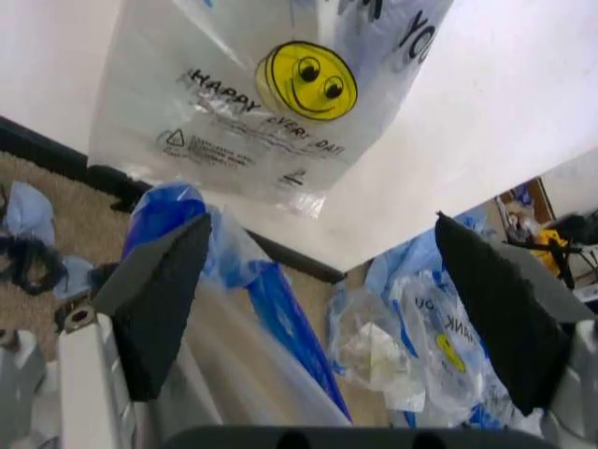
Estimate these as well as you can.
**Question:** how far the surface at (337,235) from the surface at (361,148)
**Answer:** 9.9 inches

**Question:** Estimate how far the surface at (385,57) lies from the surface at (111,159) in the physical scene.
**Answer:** 11.2 inches

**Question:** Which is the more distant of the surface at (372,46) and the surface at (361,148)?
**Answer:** the surface at (361,148)

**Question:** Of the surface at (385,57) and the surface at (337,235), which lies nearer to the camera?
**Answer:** the surface at (385,57)

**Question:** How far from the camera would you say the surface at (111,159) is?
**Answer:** 11.9 inches

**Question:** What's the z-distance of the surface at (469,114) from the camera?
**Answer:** 16.8 inches

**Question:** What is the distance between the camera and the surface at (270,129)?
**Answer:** 13.4 inches

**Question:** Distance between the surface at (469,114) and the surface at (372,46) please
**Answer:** 8.7 inches

